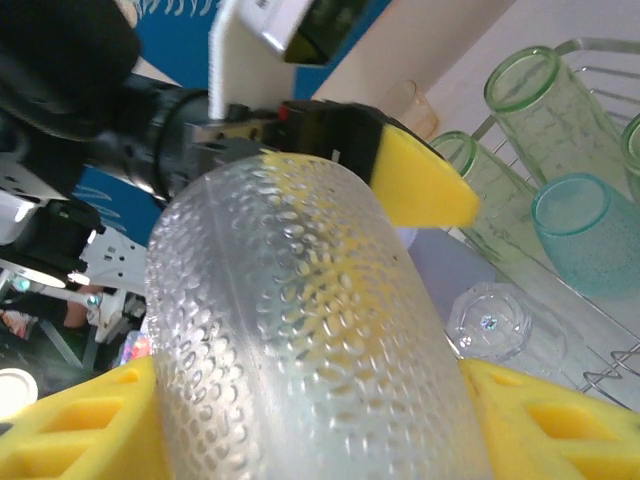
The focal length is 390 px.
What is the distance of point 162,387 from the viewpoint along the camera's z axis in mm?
78

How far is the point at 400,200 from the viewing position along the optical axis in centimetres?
20.8

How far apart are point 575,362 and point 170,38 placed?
66.8 centimetres

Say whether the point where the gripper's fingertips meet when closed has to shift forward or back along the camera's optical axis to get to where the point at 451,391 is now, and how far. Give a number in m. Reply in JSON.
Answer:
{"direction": "back", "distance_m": 0.020}

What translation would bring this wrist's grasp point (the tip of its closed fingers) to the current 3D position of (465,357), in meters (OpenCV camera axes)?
(0.113, 0.057, 0.209)

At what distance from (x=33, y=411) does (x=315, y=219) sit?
0.201 feet

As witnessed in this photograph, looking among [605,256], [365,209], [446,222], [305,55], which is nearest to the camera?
[365,209]

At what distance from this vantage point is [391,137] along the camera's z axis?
0.659 feet

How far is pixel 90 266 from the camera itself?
1.386 feet

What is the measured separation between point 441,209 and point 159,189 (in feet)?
0.451

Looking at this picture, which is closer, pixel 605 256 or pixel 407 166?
pixel 407 166

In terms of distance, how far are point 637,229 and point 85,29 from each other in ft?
1.164

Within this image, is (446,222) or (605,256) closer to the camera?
(446,222)

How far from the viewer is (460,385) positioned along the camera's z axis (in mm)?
78

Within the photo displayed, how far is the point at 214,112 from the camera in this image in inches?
6.21

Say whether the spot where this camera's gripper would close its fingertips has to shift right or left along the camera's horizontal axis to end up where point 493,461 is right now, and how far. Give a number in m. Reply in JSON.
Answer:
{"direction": "right", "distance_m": 0.030}

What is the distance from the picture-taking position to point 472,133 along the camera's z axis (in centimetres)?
55.7

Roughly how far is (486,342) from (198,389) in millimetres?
276

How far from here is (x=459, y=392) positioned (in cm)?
7.6

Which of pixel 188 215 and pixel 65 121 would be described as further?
pixel 65 121

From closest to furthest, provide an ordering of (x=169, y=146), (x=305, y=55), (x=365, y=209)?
1. (x=365, y=209)
2. (x=305, y=55)
3. (x=169, y=146)

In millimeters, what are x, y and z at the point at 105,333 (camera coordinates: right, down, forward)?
(-758, 334, 1392)

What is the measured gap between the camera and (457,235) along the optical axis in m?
0.490

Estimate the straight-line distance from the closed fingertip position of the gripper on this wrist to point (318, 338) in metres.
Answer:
0.030

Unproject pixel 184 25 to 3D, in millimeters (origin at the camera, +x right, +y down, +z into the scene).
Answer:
(-203, -327, 593)

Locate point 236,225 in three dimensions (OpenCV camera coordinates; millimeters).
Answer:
(-17, -3, 83)

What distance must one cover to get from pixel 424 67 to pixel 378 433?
0.768 metres
